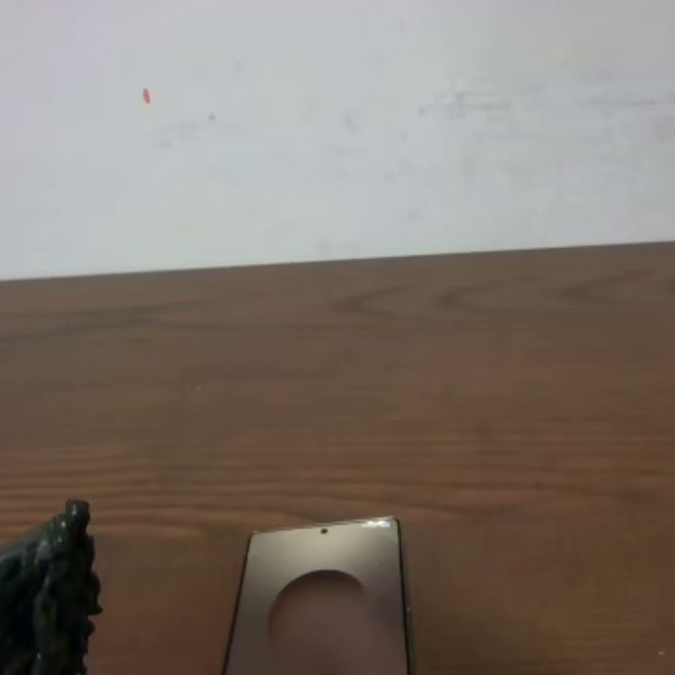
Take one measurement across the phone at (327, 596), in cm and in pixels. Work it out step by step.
Real span ≈ 7.9 cm
Edges: (237, 596), (405, 596)
Span in pixels = 405 − 237 = 168 px
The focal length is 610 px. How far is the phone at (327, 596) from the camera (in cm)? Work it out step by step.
Distance from the camera = focal length × real span ÷ span in pixels = 610 × 7.9 ÷ 168 = 28.7 cm
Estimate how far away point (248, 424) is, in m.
0.40
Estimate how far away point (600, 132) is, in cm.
56.7
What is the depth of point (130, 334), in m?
0.50
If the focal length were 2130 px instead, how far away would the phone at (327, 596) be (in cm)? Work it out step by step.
Distance from the camera = focal length × real span ÷ span in pixels = 2130 × 7.9 ÷ 168 = 100.2 cm
